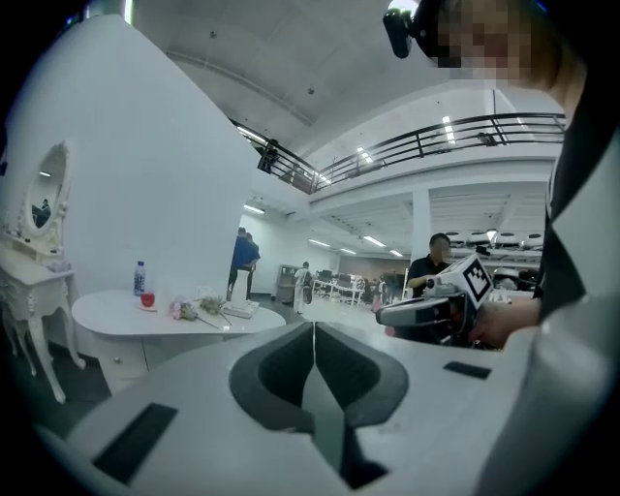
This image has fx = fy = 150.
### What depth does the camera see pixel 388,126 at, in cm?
around 271.9 centimetres

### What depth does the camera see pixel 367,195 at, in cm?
around 237.0 centimetres

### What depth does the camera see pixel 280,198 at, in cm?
around 304.9 centimetres

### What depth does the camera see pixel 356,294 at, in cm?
around 525.4 centimetres

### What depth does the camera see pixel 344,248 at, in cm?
around 498.6 centimetres

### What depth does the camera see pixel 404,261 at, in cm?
around 483.4 centimetres

